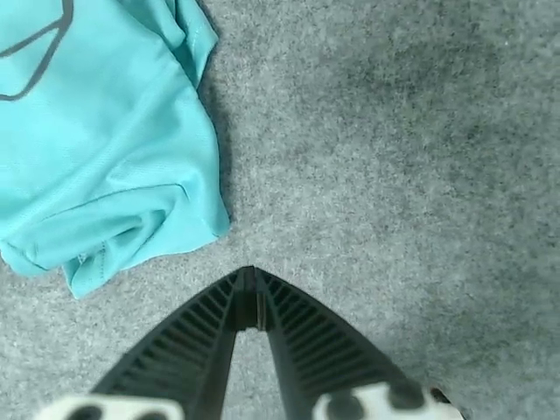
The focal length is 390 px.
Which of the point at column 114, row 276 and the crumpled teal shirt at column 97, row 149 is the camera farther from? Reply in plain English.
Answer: Probably the point at column 114, row 276.
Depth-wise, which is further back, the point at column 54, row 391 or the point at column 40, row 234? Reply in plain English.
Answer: The point at column 54, row 391 is farther.
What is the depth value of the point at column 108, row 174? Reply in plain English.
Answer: 196 millimetres from the camera.
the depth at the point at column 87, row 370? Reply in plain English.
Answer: It's about 260 millimetres away.
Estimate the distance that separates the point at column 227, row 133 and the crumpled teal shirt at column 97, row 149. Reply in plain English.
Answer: Estimated: 66 millimetres.
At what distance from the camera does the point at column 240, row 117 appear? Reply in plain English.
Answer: Maybe 215 millimetres.
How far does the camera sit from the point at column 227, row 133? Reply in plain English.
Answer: 218 millimetres.
